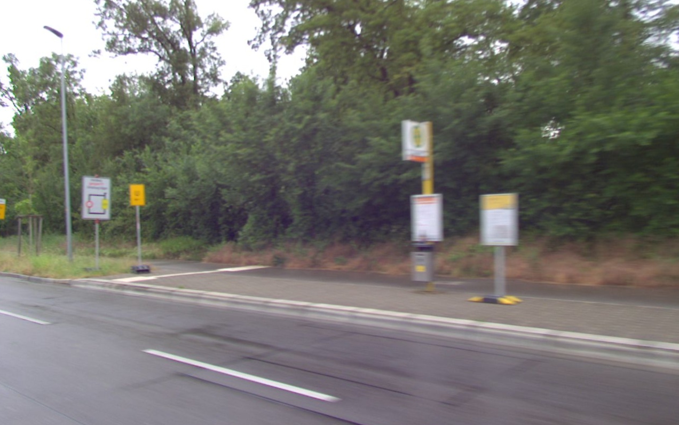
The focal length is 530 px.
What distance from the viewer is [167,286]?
1248cm

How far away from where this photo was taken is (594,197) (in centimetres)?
1333

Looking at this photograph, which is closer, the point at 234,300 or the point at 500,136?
the point at 234,300

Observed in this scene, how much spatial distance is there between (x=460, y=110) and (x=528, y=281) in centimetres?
539

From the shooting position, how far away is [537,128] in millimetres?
13096

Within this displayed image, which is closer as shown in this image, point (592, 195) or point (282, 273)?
point (592, 195)

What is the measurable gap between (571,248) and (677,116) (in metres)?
3.82

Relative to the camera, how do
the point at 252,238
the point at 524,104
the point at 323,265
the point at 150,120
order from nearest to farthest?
the point at 524,104
the point at 323,265
the point at 252,238
the point at 150,120

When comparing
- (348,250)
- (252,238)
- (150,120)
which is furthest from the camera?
(150,120)

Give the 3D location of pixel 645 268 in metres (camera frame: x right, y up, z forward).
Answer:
(6.49, -1.16, 11.68)

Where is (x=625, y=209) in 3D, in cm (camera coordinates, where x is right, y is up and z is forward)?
(781, 6, 1504)

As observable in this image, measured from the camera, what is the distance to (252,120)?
16913mm

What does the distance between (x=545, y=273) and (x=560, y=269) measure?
57cm

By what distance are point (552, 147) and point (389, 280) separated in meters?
4.93

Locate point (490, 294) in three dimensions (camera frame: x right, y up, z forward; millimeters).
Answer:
(2748, -1470, 9883)

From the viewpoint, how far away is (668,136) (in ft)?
40.2

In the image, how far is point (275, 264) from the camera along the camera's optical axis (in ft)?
56.7

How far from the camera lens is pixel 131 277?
1521 cm

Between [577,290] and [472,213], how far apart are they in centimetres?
437

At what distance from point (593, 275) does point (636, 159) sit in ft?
9.44

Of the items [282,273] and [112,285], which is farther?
[282,273]

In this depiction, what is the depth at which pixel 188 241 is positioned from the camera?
23.6 metres

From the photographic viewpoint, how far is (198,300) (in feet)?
35.4
